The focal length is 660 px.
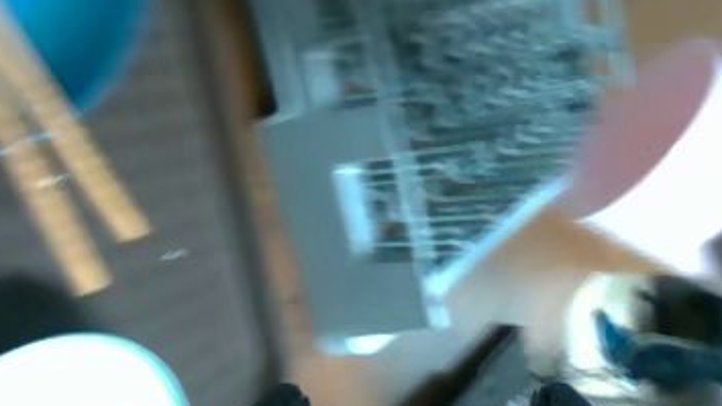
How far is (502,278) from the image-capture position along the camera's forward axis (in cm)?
69.1

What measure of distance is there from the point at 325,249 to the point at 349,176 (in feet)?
0.17

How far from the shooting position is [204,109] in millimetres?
394

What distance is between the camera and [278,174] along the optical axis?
426mm

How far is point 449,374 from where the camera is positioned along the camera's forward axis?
1.952 ft

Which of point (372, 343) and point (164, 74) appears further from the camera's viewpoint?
point (372, 343)

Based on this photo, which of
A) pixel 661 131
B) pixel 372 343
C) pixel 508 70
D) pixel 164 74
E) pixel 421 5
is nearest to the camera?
pixel 661 131

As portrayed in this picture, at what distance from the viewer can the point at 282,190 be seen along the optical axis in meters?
0.43

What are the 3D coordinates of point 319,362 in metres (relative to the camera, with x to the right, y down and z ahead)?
(-0.028, 0.109, 0.462)

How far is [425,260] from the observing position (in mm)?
391

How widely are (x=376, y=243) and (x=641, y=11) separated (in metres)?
0.62

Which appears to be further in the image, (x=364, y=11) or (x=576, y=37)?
(x=576, y=37)

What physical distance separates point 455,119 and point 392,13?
0.387ft

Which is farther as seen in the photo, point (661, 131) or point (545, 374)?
point (545, 374)

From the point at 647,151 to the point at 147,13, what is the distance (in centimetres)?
27.5

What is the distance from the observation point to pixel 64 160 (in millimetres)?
267

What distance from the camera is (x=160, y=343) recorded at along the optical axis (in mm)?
362

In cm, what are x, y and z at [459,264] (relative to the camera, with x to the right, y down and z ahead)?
(8.5, 5.2, 56.3)

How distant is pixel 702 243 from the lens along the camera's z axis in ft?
0.70

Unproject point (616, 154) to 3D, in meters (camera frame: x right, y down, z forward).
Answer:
(0.090, -0.017, 0.226)

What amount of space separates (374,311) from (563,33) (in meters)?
0.49

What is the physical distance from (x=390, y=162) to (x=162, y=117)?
0.13m

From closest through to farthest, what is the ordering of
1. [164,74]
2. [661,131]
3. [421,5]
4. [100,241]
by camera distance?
[661,131] < [100,241] < [164,74] < [421,5]
